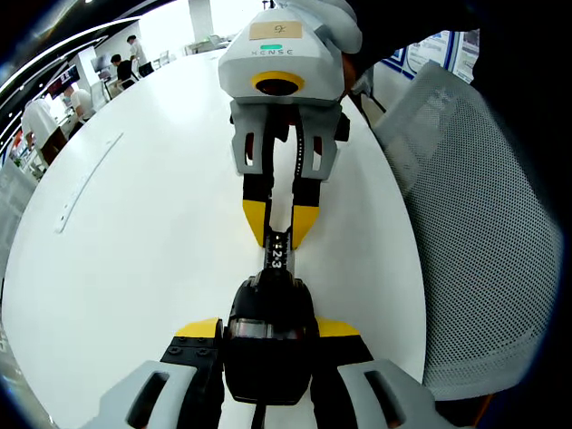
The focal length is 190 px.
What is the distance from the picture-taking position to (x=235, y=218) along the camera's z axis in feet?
0.653

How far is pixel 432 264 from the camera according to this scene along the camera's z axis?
172 millimetres

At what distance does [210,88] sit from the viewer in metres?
0.429

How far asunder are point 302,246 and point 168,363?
15.2cm

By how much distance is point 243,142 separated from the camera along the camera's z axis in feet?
0.482

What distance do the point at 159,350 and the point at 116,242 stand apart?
0.154m

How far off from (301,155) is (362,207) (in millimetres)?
104

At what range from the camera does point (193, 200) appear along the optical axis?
0.212 meters

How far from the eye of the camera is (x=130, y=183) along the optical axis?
23.5 cm

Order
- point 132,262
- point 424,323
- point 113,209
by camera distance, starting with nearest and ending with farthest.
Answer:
point 424,323
point 132,262
point 113,209

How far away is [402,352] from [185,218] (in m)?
0.271

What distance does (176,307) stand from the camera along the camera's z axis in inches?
5.75

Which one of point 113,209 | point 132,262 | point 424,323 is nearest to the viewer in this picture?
point 424,323

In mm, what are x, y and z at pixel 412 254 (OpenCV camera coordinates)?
(142, 42, 177)

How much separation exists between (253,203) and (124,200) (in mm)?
223

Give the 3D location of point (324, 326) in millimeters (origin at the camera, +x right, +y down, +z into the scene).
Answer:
(20, 56, 84)

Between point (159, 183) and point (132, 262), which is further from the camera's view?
point (159, 183)

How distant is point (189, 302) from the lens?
150 mm

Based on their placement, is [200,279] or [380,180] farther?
[380,180]

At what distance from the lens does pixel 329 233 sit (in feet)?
0.623

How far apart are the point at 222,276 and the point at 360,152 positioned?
0.245 meters

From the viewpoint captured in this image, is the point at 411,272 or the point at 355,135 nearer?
the point at 411,272

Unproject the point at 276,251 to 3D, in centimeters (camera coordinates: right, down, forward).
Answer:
(-0.9, 3.3, 16.7)
